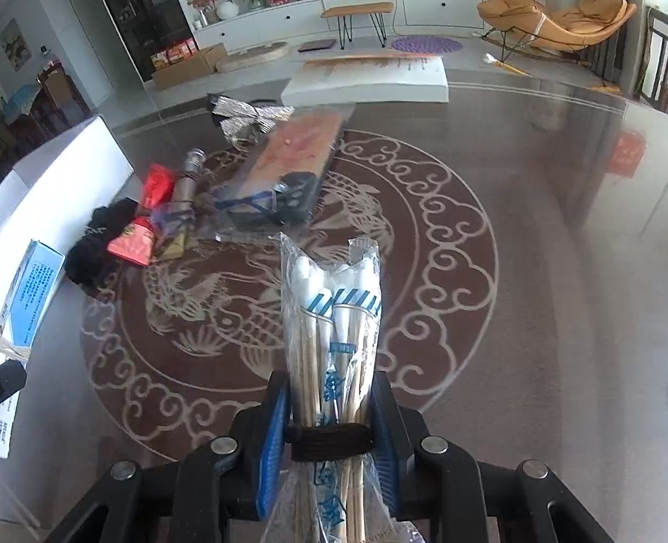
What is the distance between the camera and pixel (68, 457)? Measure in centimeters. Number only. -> 17.1
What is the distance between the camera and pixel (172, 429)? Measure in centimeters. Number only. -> 17.9
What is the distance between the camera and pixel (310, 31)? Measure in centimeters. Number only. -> 223.2
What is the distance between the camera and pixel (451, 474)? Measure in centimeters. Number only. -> 6.3
